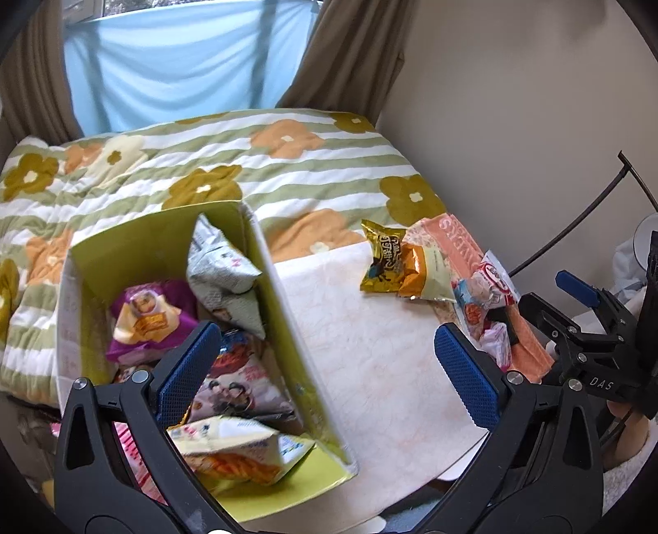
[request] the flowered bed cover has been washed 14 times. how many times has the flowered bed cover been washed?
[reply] it's been washed 14 times.
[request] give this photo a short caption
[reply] snack packets in a box by a bed
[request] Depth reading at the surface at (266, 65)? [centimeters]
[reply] 98 cm
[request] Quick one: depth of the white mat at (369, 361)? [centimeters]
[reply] 32 cm
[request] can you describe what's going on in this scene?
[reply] an open box with a yellow-green inside holds several shiny snack packets, and more packets sit on a pale surface to its right. black grippers with blue pads reach in from the bottom and the right. behind them is a bed with a striped, flowered cover, and a light blue cloth hangs over the window.
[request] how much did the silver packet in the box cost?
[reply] i can't tell the price of the silver packet from the photo.
